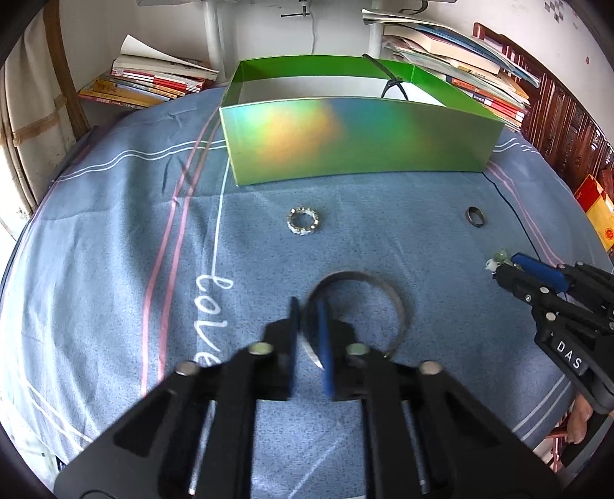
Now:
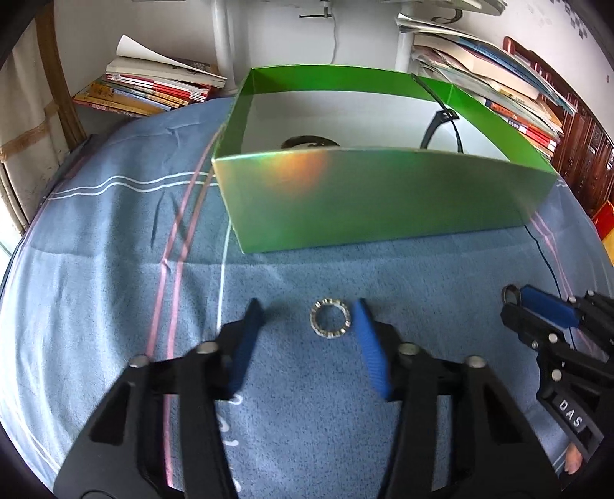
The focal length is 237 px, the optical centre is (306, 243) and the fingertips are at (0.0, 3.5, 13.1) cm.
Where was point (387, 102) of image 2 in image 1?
[358, 83]
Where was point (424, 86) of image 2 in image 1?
[379, 65]
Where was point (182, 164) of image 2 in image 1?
[185, 137]
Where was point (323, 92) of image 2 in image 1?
[302, 77]
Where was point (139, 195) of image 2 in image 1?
[149, 162]
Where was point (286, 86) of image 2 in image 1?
[271, 74]
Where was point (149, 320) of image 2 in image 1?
[160, 240]
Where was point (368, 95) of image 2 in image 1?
[341, 78]
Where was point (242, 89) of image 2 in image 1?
[233, 77]
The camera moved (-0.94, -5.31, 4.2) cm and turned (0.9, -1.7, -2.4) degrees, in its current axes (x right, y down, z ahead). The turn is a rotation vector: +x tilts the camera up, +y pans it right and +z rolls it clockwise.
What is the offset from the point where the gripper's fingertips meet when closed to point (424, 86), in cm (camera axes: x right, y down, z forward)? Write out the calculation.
Match in image 1: (379, 65)
Lens distortion: too large to triangulate
Depth by eye: about 12.2 cm
Right of the camera: about 8.2 cm
Down from the camera: about -10.9 cm
From the fingertips = (right, down, depth) - fingertips = (8.2, -10.9, 12.2) - (0.0, 3.5, 13.1) = (8.2, -14.4, -0.9) cm
Is that point where the fingertips would close? no
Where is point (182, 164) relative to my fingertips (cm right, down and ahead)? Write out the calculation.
Match in image 1: (185, 137)
Lens distortion: too large to triangulate
Depth by eye: about 21.2 cm
Right of the camera: about -13.0 cm
Down from the camera: about -8.3 cm
From the fingertips = (right, down, depth) - fingertips = (-13.0, -8.3, 21.2) - (0.0, 3.5, 13.1) = (-13.0, -11.8, 8.1) cm
Is that point where the fingertips would close? no
